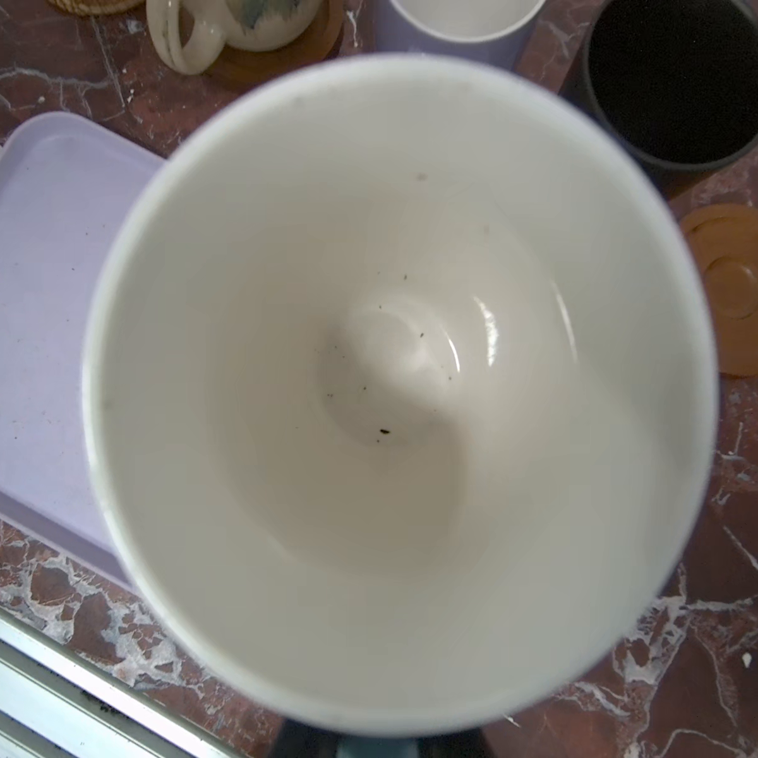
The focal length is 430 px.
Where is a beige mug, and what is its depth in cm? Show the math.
Location: (251, 24)
Endpoints: (151, 37), (297, 37)
Size in the image = 297 − 151 = 146 px
Actual size ≈ 8.8 cm
Depth = focal length × actual size ÷ size in the image = 430 × 8.8 ÷ 146 = 25.9 cm
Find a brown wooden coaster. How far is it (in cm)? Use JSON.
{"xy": [242, 69], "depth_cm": 28.6}
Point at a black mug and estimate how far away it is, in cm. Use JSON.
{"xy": [672, 77], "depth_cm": 22.7}
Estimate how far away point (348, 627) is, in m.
0.072
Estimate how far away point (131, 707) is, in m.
0.246
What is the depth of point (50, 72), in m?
0.294
